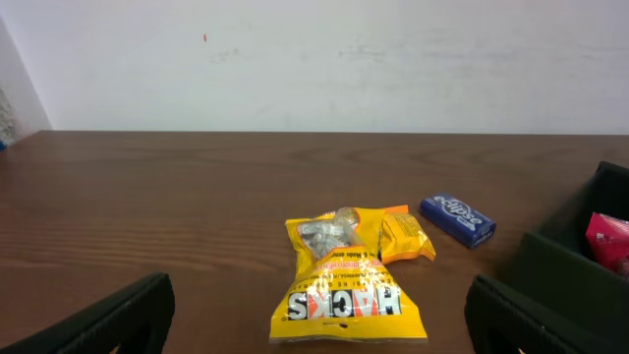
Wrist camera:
<question>A puck slides from the blue wrapper horizontally toward the left border of the image. Will it go over the image's central vertical line?</question>
<answer>Yes.</answer>
<question>In a selfie-style mirrored version of this photo, is the blue wrapper on the right side?</question>
<answer>No.</answer>
